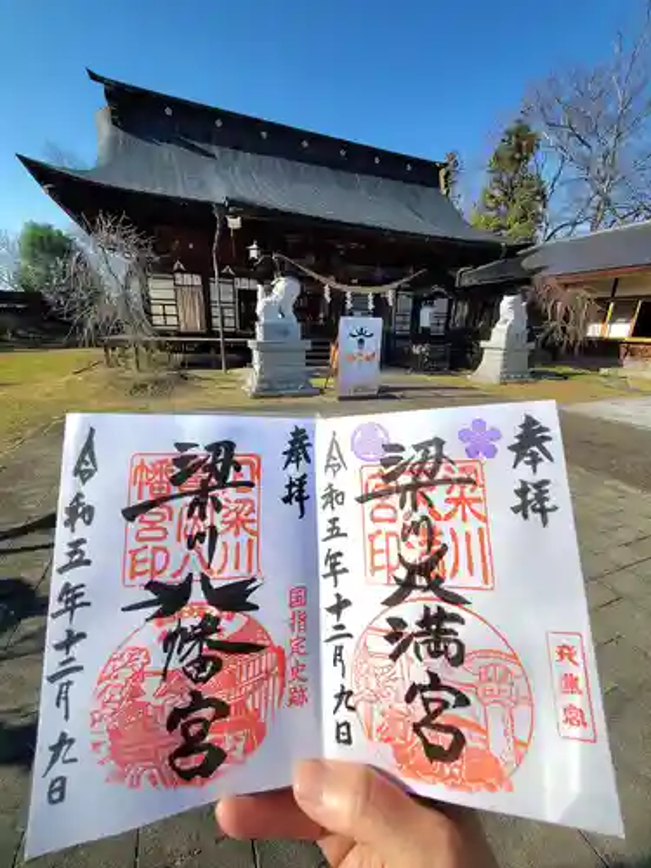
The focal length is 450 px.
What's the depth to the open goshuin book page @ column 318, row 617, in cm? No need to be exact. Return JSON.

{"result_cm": 18}

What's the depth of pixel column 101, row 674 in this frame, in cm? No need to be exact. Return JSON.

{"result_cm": 17}

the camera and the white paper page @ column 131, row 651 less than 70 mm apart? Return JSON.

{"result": false}

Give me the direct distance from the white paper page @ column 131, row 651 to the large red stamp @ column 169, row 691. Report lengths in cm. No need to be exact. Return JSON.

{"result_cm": 2}

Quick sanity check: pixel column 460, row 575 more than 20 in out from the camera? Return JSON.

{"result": false}

